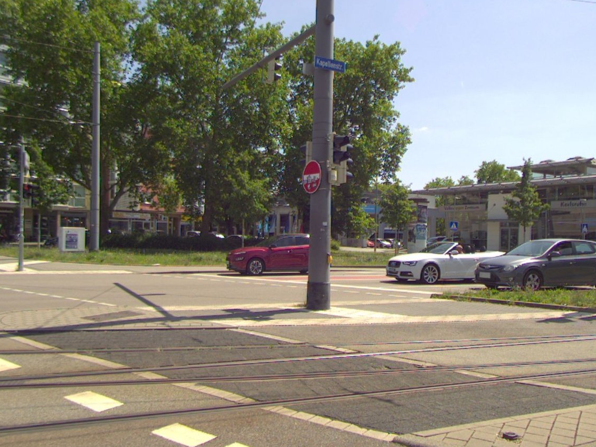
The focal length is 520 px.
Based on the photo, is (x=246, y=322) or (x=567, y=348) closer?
(x=567, y=348)

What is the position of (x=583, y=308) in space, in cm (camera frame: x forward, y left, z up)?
(1020, -566, -162)

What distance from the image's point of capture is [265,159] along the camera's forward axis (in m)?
40.0

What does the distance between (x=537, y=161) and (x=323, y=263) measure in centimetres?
5917

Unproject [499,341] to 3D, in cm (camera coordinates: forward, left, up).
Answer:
(722, -283, -159)

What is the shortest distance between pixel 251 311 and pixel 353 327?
1974 mm

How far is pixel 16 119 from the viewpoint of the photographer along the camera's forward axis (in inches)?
1423

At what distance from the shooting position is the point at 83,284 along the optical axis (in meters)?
13.0

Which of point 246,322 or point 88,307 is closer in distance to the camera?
point 246,322

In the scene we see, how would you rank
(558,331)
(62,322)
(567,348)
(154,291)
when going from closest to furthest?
1. (567,348)
2. (62,322)
3. (558,331)
4. (154,291)

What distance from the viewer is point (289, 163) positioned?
43718 mm

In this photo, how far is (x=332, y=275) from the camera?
17.5 m

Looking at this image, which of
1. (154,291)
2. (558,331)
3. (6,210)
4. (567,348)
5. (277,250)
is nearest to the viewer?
(567,348)

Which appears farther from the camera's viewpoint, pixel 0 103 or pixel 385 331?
pixel 0 103

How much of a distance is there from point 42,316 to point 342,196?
3878cm

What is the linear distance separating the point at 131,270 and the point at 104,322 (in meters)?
11.8

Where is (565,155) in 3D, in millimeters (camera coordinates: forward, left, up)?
(60968, -31472, 7684)

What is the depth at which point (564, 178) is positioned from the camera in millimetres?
51154

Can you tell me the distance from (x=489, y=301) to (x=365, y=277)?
21.0 ft

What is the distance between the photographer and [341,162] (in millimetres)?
10086

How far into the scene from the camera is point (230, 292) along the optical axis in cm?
1177

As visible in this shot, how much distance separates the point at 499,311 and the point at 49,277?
40.8 ft

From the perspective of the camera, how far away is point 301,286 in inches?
537
